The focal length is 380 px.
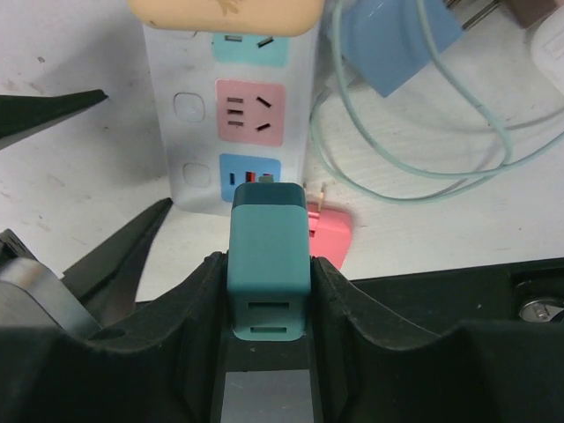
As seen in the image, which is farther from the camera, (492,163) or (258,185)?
(492,163)

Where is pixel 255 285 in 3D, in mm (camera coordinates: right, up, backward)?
(-8, -23, -118)

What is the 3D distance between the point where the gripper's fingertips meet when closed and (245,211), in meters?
0.027

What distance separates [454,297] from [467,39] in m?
0.200

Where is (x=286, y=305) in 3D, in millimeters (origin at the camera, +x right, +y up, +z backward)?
(2, -30, -122)

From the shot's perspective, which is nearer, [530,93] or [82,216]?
[530,93]

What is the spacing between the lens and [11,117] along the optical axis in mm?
157

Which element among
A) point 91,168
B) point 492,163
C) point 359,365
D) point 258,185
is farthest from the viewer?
point 91,168

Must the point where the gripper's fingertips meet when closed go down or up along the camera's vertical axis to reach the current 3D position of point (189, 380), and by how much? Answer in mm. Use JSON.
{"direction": "down", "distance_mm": 17}

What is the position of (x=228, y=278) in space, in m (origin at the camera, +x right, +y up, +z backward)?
(-0.017, -0.021, -0.121)

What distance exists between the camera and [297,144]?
19.9 cm

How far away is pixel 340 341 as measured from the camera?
0.261ft

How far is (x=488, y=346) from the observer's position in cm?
3.3

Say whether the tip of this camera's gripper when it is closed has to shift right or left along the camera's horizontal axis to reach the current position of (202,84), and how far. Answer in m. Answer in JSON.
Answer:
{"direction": "left", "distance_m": 0.033}

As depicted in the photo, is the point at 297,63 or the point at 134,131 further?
the point at 134,131

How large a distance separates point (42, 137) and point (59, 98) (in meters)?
0.089

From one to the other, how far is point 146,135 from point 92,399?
8.65 inches

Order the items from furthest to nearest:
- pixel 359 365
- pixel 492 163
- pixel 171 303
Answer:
pixel 492 163
pixel 171 303
pixel 359 365

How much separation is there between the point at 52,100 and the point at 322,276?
0.511 ft

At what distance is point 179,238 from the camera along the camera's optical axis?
303 millimetres

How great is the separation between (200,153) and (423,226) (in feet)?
0.513

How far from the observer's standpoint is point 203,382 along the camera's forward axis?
3.74 inches

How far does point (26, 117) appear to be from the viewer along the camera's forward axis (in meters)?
0.164

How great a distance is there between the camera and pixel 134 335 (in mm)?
68

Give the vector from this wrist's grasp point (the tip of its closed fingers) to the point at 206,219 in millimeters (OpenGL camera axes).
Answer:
(-51, 12, -136)

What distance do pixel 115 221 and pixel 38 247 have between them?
0.318ft

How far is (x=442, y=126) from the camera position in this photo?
8.37 inches
